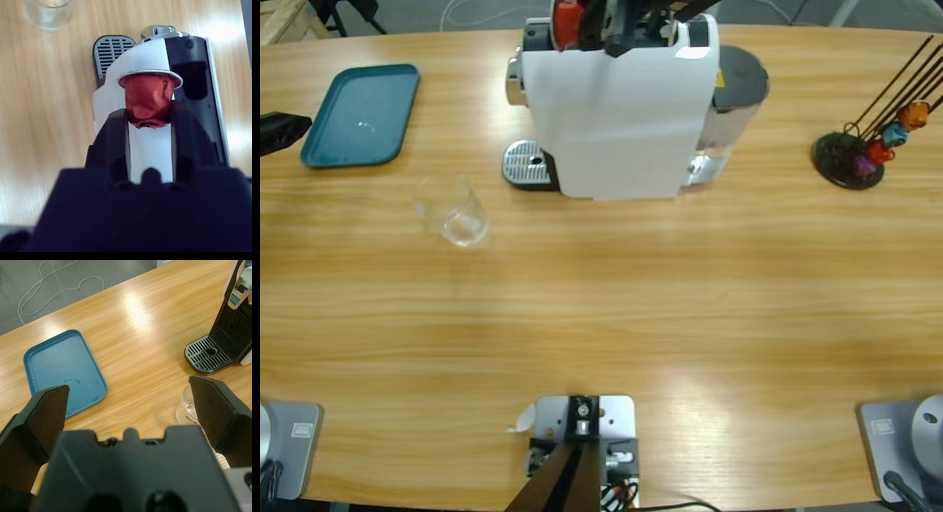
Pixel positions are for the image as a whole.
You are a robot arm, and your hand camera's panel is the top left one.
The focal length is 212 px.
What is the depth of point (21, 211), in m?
0.316
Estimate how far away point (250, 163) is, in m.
0.538
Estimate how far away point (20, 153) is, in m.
0.319
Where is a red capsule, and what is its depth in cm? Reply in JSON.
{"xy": [150, 101], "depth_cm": 11.4}
